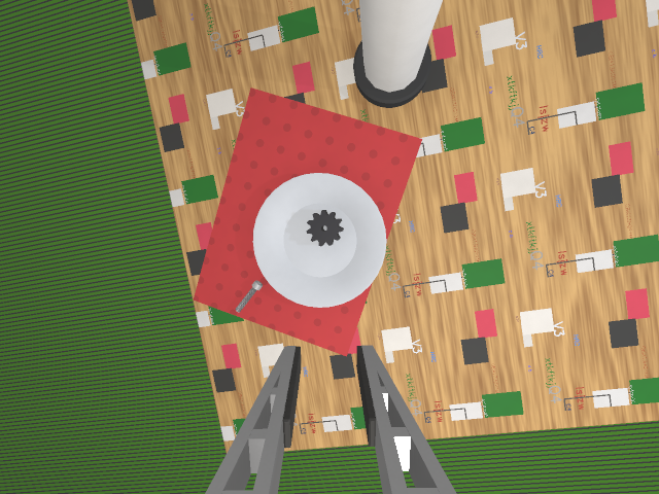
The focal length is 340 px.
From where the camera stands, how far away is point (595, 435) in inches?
39.56

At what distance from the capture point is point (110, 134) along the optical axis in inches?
43.60

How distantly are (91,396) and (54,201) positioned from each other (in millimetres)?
708

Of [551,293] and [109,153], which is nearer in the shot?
[551,293]

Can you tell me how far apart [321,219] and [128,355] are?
3.665 feet

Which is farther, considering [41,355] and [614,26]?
[41,355]

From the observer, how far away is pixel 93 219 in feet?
3.766

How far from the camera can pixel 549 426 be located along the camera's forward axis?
16.91 inches

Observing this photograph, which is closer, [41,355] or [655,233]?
[655,233]

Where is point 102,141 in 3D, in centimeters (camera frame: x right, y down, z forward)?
(-75.0, -34.9, 111.4)

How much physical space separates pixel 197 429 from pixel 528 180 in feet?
4.161

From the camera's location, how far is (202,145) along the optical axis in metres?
0.451

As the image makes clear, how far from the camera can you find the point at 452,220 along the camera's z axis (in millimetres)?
419

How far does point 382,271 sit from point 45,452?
5.243 feet

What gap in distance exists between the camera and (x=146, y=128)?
1089mm

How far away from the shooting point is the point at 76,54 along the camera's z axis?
1094 mm

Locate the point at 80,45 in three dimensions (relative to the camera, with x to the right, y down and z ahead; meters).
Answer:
(-0.803, -0.650, 1.090)
